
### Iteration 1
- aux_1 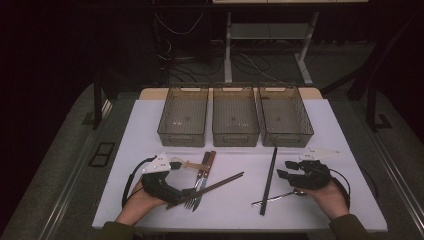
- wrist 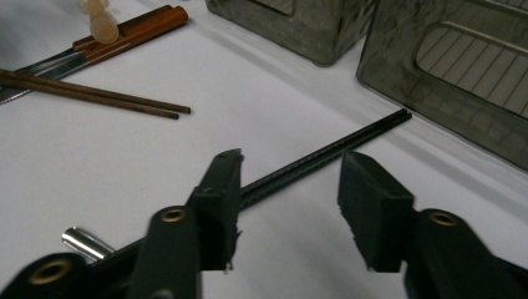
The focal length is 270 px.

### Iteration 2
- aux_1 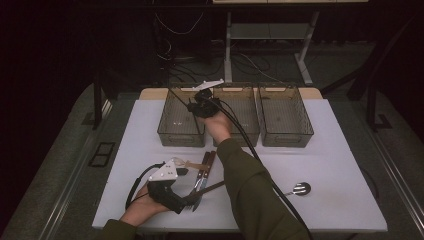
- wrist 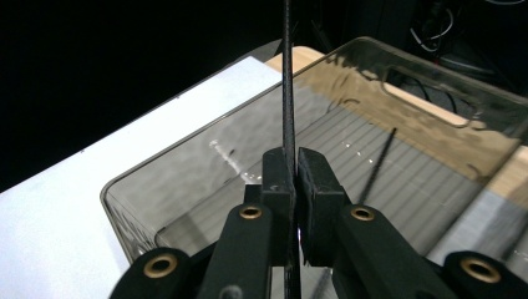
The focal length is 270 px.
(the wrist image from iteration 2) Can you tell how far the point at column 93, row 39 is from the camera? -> 43.6 cm.
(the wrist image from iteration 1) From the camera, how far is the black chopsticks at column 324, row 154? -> 16.8 cm.
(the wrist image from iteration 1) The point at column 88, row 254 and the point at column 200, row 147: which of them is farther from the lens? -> The point at column 200, row 147.
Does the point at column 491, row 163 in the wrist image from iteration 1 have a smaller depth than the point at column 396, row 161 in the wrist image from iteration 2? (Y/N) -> Y.
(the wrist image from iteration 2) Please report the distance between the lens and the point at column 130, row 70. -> 50.5 cm.
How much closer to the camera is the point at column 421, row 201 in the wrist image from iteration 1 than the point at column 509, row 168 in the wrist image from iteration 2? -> 8.0 cm.
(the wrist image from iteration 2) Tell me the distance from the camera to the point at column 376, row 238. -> 6.1 cm.
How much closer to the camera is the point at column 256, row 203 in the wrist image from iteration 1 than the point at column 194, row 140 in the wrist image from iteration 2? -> 4.4 cm.
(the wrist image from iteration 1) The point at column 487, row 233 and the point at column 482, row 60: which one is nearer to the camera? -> The point at column 487, row 233.
